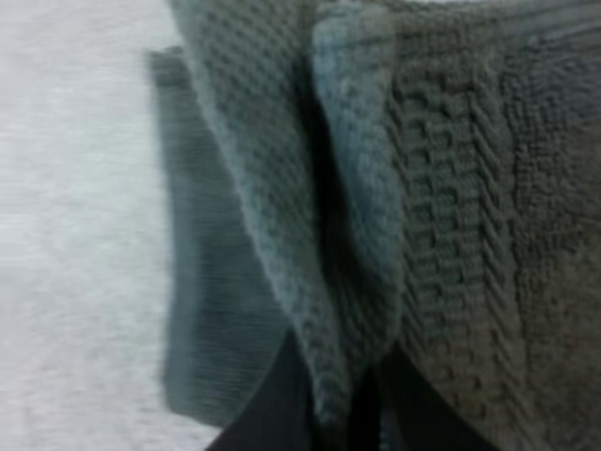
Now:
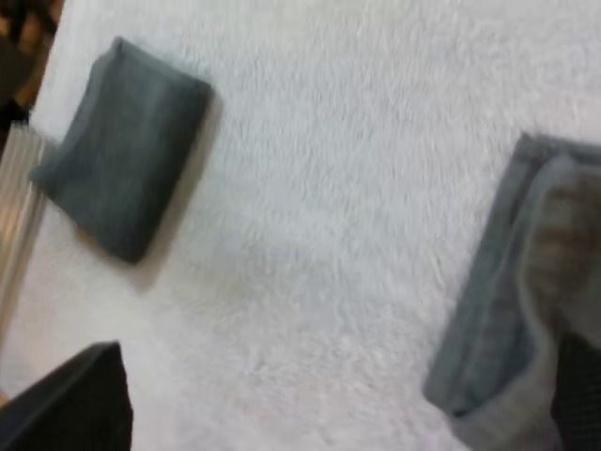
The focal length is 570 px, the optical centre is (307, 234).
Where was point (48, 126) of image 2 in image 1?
out of view
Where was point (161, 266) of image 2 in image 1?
out of view
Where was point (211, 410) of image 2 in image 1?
out of view
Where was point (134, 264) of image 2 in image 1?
out of view
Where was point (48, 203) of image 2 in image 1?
out of view
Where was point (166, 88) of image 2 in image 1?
out of view
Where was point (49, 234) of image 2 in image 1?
out of view
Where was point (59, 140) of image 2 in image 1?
out of view
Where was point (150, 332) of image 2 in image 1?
out of view
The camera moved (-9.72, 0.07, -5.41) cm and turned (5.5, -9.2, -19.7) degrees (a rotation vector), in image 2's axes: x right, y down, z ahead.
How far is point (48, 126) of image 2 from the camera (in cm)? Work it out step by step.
Same point in image 1: out of view, so can't triangulate
Depth by eye: about 53.8 cm
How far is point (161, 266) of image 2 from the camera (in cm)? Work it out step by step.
Same point in image 1: out of view, so can't triangulate
Depth by eye: about 43.0 cm
